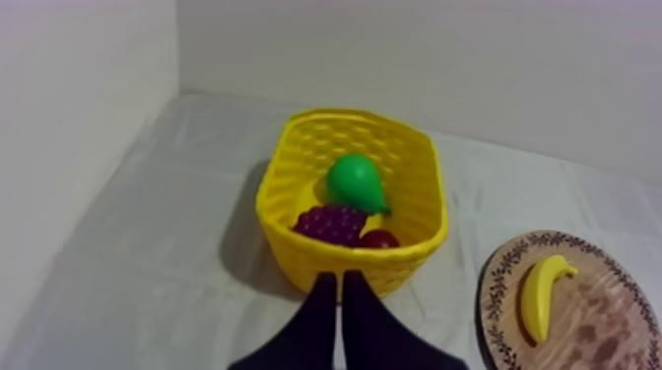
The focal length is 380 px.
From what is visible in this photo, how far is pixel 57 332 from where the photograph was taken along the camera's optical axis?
0.32 m

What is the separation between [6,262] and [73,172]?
0.524 feet

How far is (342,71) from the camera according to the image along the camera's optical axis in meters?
0.67

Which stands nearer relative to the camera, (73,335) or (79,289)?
(73,335)

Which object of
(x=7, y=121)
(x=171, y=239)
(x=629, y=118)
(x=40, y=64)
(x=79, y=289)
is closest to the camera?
(x=7, y=121)

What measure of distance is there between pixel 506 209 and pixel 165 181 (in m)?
0.51

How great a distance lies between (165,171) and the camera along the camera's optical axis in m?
0.54

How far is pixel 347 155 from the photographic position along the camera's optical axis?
1.632 ft

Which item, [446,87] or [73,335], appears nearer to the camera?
[73,335]

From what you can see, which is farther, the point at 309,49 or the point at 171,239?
the point at 309,49

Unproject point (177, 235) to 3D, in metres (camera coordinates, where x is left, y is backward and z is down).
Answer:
(0.191, -0.450, 0.058)

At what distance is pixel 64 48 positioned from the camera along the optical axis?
13.88 inches

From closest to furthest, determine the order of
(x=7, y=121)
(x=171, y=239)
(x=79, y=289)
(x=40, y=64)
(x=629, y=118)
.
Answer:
(x=7, y=121), (x=40, y=64), (x=79, y=289), (x=171, y=239), (x=629, y=118)

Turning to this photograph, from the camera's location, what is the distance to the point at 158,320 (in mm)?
358

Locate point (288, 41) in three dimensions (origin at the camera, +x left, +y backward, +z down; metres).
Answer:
(0.076, -0.646, -0.265)

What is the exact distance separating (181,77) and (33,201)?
17.58 inches

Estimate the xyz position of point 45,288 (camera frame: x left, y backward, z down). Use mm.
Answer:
(346, -357, 121)

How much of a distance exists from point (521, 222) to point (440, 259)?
0.16 metres

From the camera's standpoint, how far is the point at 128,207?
1.567 ft

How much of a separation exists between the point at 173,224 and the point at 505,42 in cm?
59.9

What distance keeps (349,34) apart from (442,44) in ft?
0.54

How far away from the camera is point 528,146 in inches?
26.89

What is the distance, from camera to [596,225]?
1.700 feet
